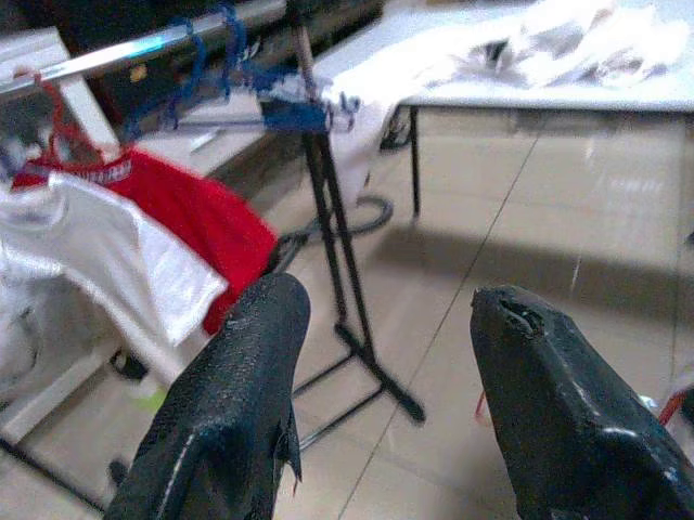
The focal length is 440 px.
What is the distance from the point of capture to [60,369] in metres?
0.62

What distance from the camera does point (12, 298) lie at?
501 mm

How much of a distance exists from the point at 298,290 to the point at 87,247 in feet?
1.97

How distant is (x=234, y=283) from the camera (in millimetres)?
657

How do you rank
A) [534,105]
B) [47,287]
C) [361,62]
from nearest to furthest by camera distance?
[47,287] < [534,105] < [361,62]

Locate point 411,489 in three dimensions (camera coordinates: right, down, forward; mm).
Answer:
(126, 501, 954)

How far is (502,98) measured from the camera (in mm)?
747

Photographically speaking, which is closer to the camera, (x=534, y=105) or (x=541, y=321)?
(x=541, y=321)

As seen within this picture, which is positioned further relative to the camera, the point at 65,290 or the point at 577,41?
the point at 577,41

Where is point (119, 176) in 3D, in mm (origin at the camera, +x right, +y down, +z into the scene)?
(-311, -111, 581)

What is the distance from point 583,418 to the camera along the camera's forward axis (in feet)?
0.20

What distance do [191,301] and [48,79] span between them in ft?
1.07

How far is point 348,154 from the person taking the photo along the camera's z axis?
2.816 ft

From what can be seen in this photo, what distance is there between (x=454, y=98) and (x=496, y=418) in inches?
30.24

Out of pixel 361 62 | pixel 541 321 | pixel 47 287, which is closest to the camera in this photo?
pixel 541 321

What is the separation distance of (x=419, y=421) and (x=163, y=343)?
691 millimetres

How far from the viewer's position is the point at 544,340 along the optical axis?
7.1 centimetres

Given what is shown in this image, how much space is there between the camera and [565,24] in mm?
769

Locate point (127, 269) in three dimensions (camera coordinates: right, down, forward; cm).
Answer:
(-30.3, 1.3, 58.7)

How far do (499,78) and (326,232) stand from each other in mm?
482

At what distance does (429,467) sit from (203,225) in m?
0.74

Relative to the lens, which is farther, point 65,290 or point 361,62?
point 361,62

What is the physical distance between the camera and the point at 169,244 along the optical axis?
1.914 ft
